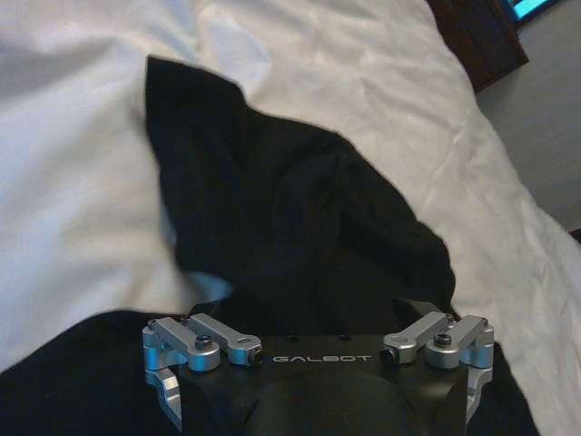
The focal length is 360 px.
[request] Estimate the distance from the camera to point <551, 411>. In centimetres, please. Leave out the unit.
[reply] 52.2
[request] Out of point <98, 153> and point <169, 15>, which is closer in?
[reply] point <98, 153>
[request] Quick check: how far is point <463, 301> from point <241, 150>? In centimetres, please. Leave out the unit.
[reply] 35.0
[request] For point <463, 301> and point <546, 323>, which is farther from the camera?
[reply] point <546, 323>
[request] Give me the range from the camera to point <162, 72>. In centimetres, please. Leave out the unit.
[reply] 22.1
